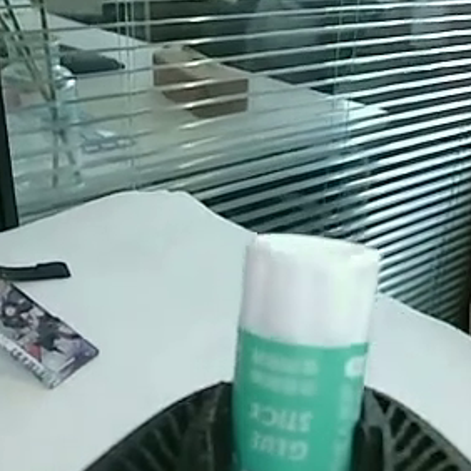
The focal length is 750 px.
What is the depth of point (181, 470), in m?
0.110
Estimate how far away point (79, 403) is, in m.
0.479
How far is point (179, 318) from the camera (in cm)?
57.8
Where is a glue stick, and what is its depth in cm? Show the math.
Position in the image: (299, 369)
Opposite edges: (234, 430), (351, 444)
Apparent span = sqrt((351 - 234)^2 + (444 - 430)^2) = 118 px
Actual span: about 2.0 cm
Depth = focal length * actual span / apparent span = 750 * 2.0 / 118 = 12.7 cm
